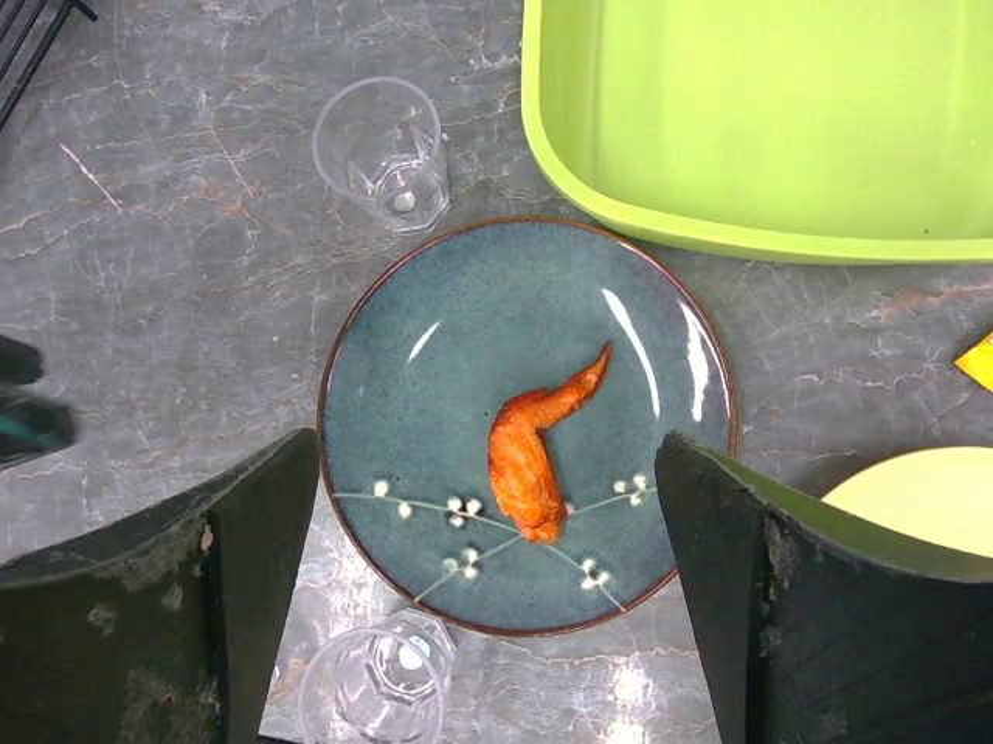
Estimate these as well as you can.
To reach the yellow plate seen at (928,495), the hand has to go right.
Looking down the gripper's axis, the fingertips are behind the yellow plate seen at (928,495) by 2.2 inches.
The side of the gripper that the lime-green tub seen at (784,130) is on is the right.
Measured left/right from the fingertips, the blue plate seen at (494,310) sits 0.2 inches right.
The forward offset of the blue plate seen at (494,310) from the gripper's fingertips along the gripper's pointing direction is 6.4 inches.
